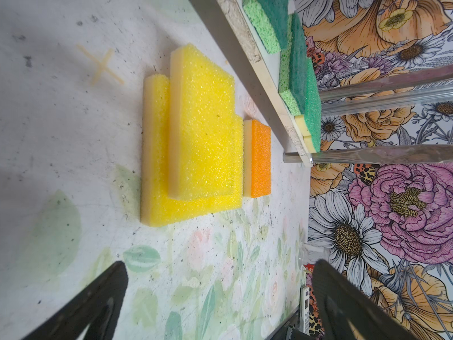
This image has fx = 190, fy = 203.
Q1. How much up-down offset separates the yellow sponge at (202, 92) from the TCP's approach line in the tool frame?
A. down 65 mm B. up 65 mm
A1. B

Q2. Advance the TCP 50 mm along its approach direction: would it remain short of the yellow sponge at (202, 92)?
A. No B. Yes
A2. B

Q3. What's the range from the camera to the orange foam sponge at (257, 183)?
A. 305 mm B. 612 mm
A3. A

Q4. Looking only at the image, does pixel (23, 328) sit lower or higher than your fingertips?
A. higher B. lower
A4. B

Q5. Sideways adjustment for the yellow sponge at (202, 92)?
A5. Left 13 mm.

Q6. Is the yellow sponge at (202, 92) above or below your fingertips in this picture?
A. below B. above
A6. B

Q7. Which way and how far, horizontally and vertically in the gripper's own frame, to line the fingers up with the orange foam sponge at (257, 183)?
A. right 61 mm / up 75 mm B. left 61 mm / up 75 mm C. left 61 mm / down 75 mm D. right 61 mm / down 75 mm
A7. D

